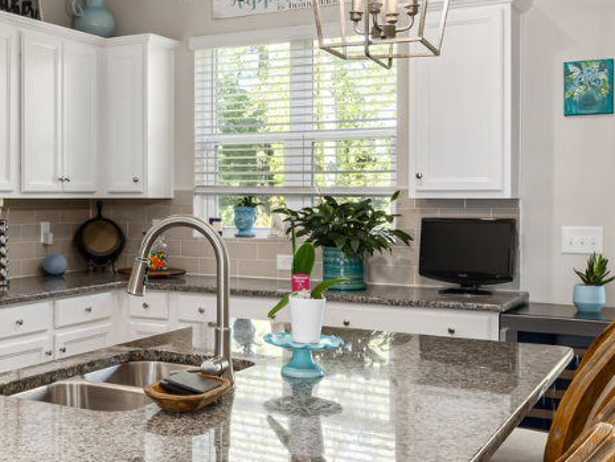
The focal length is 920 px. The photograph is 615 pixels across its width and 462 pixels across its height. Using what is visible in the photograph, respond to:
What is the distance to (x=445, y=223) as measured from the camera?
15.1 ft

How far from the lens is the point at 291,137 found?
200 inches

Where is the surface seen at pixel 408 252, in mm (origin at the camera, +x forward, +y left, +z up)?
(4785, -456, -98)

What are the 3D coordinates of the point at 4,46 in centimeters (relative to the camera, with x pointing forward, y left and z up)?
(430, 147, 90)

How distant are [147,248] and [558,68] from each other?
3053 millimetres

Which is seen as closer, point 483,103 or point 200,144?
point 483,103

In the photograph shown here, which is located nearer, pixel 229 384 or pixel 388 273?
pixel 229 384

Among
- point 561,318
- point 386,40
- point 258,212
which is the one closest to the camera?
point 386,40

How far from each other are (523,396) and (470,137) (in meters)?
2.45

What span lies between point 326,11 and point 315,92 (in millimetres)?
437

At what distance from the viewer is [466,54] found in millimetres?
4454

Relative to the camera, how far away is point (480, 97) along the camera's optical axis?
4.44 m

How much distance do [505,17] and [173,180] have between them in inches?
77.5

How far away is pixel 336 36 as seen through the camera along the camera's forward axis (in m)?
4.64

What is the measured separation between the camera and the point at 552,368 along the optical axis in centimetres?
254

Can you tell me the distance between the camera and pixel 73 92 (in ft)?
15.7

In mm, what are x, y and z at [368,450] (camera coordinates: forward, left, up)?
(1623, -89, -365)

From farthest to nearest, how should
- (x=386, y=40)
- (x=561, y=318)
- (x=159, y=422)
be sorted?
1. (x=561, y=318)
2. (x=386, y=40)
3. (x=159, y=422)

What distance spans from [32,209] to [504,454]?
3.17 metres

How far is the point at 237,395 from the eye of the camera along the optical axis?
2040 millimetres

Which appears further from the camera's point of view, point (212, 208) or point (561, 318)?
point (212, 208)

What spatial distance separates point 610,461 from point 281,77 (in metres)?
4.33

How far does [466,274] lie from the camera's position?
450 centimetres
